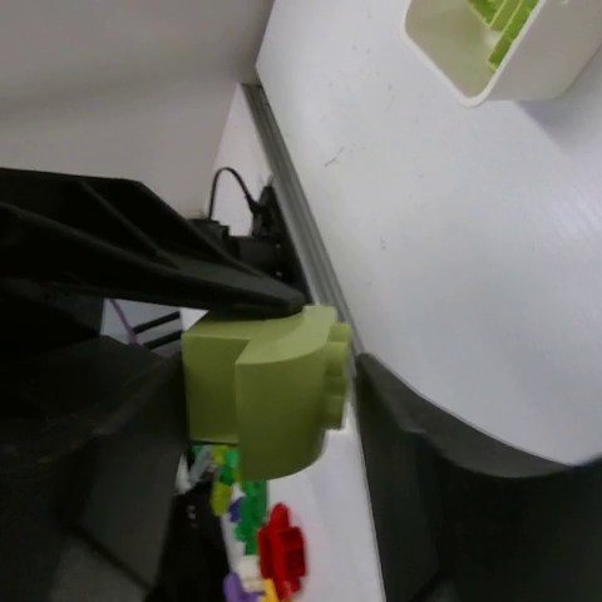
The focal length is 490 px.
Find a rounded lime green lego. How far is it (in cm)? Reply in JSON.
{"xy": [265, 379], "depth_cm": 11.5}
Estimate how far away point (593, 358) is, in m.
0.26
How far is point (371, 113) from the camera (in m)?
0.44
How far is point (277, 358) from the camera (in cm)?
11.6
